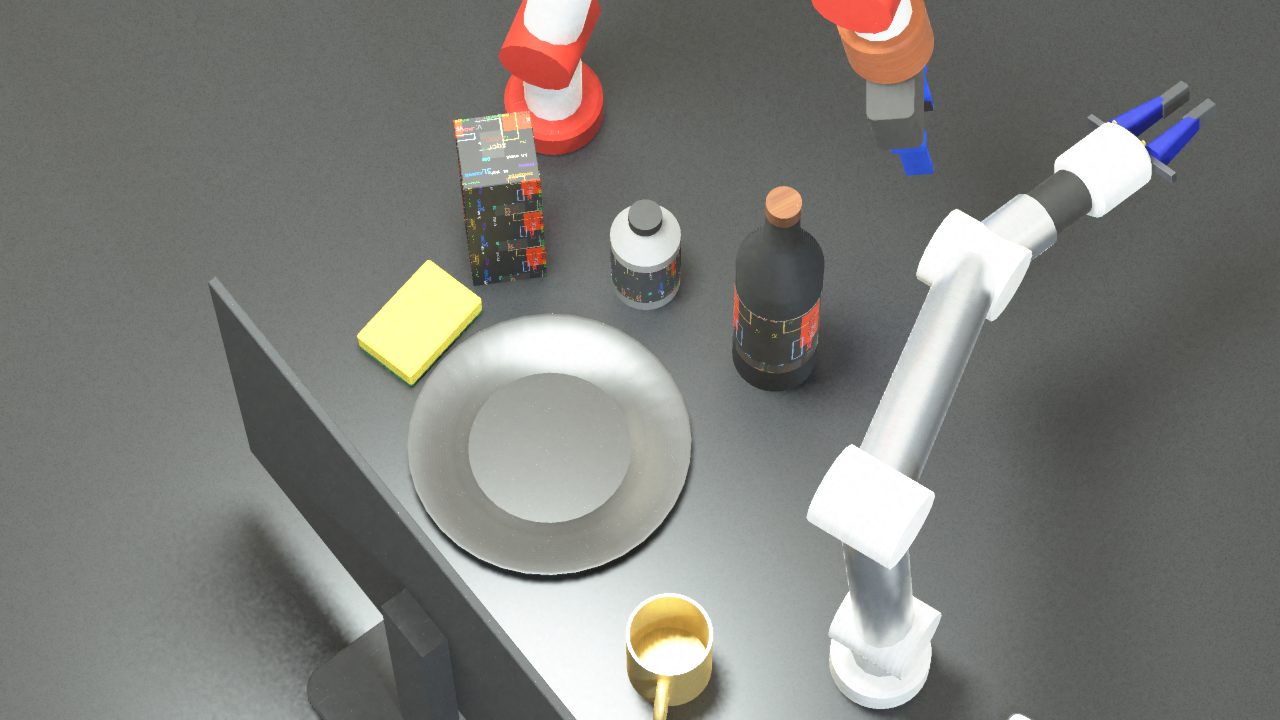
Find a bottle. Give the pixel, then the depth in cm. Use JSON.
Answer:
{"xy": [645, 255], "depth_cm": 335.5}

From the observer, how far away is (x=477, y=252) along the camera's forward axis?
3392 millimetres

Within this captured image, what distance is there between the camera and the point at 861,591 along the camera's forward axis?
9.879 feet

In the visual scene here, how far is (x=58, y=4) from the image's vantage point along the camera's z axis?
3.577 metres

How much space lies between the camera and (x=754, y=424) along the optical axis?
3396mm

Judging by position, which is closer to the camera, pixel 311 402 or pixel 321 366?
pixel 311 402

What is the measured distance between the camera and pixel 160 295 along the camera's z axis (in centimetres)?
345.2

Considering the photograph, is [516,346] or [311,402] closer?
[311,402]

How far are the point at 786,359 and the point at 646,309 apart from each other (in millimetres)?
162

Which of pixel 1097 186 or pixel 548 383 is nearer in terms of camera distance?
pixel 1097 186

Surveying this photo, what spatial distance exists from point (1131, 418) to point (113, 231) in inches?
36.91

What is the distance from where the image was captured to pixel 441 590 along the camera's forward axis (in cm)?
292.2

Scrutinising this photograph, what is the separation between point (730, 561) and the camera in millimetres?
3342

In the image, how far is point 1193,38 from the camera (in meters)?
3.555

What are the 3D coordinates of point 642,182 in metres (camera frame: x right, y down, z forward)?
(0.002, -0.163, 3.496)

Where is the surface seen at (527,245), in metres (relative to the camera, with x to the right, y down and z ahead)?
(-0.100, -0.102, 3.393)

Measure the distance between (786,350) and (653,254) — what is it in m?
0.146

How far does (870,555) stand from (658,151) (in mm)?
774

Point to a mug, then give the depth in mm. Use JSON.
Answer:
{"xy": [669, 651], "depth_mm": 3304}
